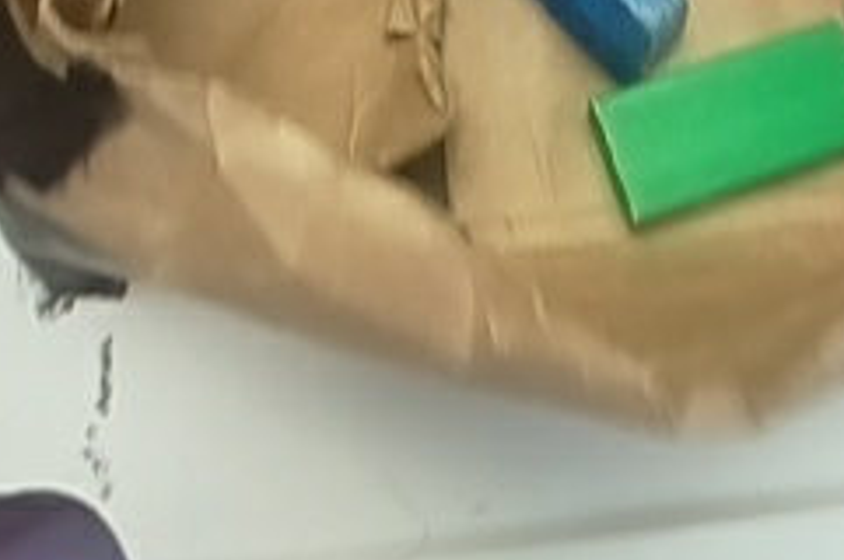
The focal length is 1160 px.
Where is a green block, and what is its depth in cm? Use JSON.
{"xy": [723, 127], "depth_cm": 25.7}
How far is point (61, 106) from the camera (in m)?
0.15
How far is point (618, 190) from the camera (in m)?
0.26
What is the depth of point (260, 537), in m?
0.26
